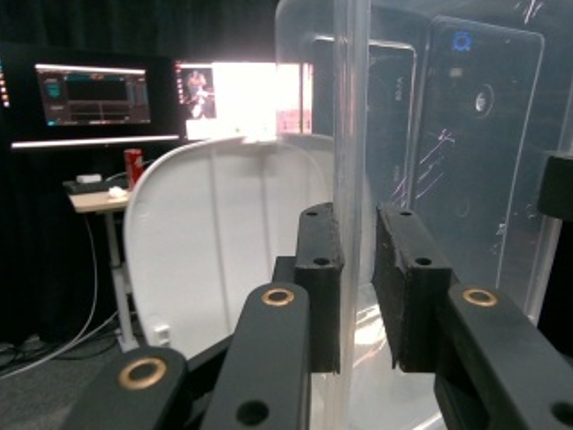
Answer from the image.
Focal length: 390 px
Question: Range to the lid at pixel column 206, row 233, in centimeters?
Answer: approx. 22.2 centimeters

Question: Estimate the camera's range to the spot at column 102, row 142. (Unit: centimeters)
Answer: approx. 159.6 centimeters

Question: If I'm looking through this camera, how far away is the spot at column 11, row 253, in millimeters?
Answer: approx. 1704 millimeters

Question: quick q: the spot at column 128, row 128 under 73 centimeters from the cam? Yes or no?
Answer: no

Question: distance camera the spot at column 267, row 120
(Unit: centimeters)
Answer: approx. 194.1 centimeters

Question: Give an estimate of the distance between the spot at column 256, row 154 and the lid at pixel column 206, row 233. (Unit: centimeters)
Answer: approx. 5.4 centimeters

